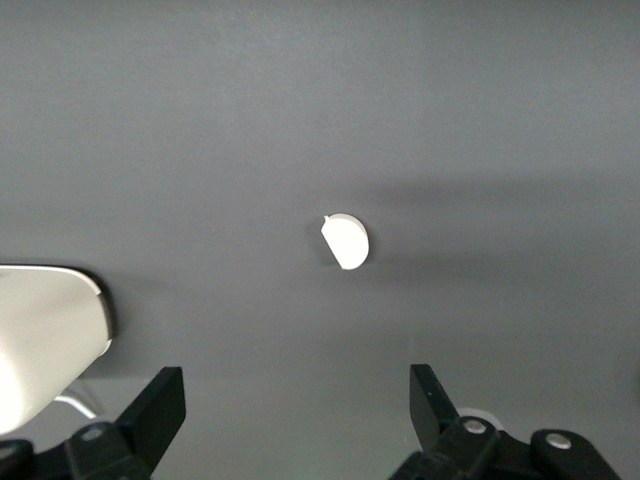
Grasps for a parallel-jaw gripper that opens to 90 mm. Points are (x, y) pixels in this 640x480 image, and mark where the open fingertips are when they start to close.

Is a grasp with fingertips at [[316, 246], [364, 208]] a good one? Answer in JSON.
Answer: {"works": true}

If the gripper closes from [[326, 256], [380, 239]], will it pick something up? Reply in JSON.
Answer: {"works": true}

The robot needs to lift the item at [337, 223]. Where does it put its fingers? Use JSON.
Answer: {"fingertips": [[325, 249], [372, 224]]}

